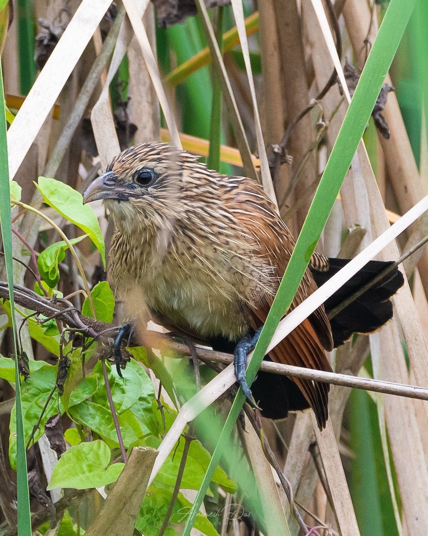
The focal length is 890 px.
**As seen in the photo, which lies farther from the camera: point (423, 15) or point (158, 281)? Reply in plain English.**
Of point (423, 15) and point (158, 281), the one with the larger depth is point (158, 281).

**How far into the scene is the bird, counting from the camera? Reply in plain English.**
The camera is separated from the bird by 510 mm.

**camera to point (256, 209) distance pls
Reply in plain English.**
The distance between the lens and point (256, 209) is 553 mm.

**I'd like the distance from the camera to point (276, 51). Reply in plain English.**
Relative to the camera, point (276, 51) sits at a depth of 640 mm.

